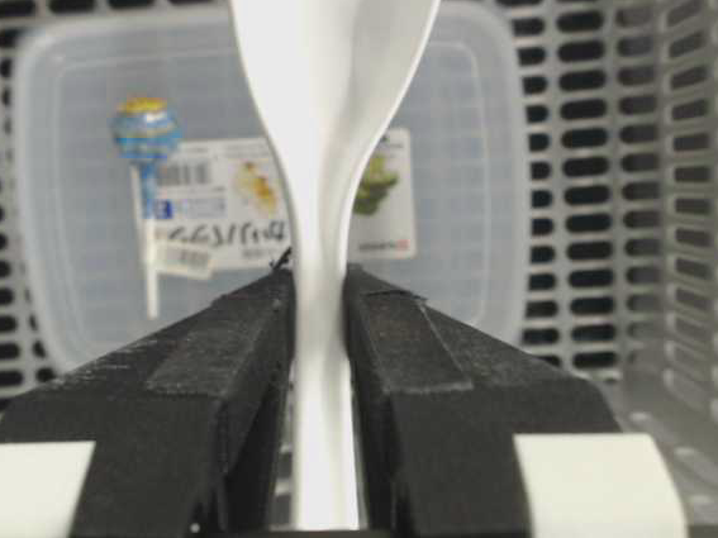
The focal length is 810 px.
From the viewpoint of this shot, is the surface at (44, 262) under 10cm away? Reply YES or NO.
NO
Check whether the distance from the camera to the surface at (532, 141) is below 100cm. Reply YES or NO.
YES
Give a pixel on any box, and its distance along the optical axis in cm.
(85, 184), 33.3cm
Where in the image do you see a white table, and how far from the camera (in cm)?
not in the image
